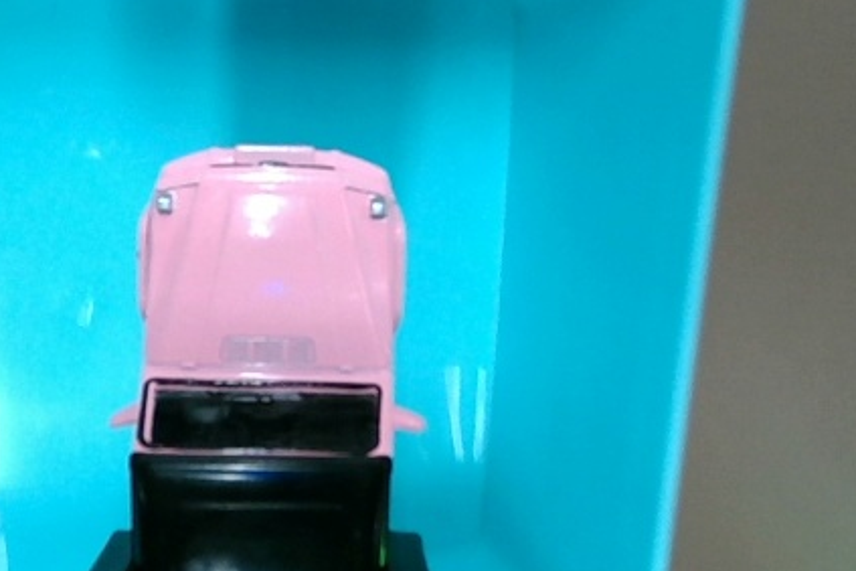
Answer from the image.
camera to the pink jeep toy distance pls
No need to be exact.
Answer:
Around 15 cm
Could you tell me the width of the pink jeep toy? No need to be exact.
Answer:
Around 5 cm
